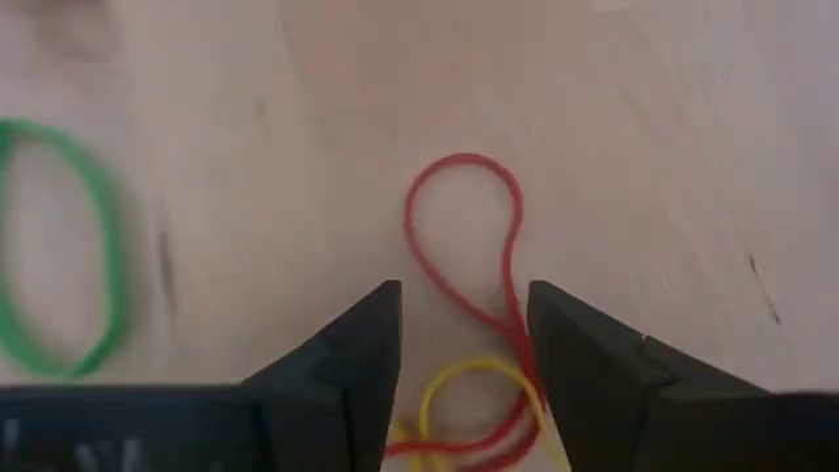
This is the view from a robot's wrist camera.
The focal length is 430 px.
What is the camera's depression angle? 83°
